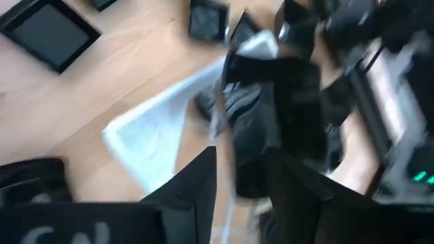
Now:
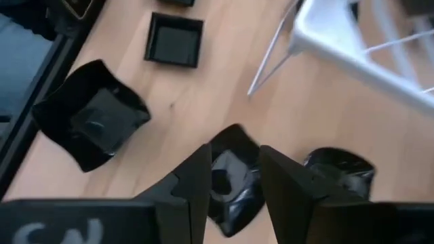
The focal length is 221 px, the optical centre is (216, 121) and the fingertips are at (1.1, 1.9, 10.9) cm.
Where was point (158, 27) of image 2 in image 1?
[43, 4]
